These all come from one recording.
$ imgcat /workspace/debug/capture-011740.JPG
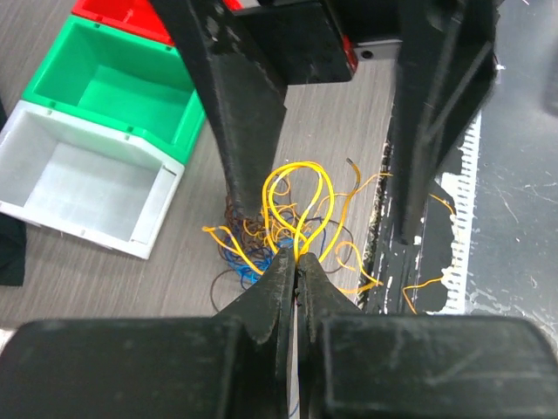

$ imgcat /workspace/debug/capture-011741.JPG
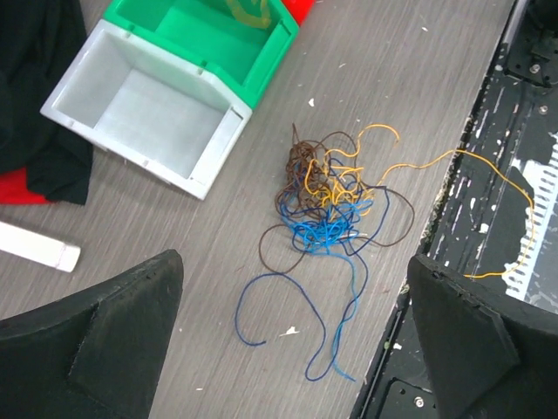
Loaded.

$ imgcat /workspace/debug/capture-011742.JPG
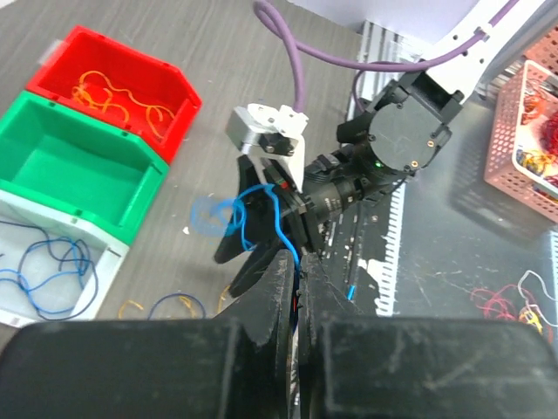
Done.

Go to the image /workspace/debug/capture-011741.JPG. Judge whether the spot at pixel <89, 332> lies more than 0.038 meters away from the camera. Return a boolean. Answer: true
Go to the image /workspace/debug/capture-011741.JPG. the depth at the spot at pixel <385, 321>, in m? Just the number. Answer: 0.435
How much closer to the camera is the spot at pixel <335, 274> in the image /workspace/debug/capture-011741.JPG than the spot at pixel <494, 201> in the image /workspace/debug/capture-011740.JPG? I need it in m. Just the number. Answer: 0.068
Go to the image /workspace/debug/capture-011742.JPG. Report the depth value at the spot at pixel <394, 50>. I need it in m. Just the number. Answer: 0.771
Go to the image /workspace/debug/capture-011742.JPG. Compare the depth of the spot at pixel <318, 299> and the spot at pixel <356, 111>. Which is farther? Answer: spot at pixel <356, 111>
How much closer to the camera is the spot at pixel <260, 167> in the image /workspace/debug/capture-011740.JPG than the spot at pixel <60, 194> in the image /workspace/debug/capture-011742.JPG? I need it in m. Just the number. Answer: 0.320
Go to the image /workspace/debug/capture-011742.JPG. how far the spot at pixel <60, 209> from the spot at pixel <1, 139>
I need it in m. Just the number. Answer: 0.110
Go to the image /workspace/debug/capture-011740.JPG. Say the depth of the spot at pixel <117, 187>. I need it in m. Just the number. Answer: 0.484
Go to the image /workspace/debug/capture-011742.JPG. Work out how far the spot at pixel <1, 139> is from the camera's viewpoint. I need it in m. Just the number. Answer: 0.441
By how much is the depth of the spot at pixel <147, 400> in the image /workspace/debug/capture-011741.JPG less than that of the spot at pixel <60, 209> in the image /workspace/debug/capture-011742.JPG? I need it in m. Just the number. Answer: 0.306
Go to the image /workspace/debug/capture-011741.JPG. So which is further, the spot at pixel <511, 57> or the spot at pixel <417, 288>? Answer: spot at pixel <511, 57>
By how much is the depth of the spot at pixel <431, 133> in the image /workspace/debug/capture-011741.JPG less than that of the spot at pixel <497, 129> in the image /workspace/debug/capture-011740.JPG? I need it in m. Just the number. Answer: 0.076
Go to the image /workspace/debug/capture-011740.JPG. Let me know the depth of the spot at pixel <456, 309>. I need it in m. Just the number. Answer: 0.468
